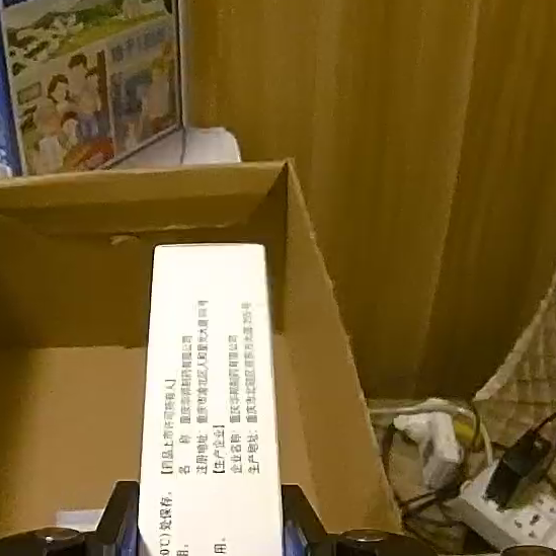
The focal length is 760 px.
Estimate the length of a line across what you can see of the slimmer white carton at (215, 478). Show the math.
Actual size ≈ 2.4 cm
Endpoints: (141, 478), (279, 478)
Size in the image = 279 - 141 = 138 px
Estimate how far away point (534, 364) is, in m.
0.857
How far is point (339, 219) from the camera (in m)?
0.861
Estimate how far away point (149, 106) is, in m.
0.725
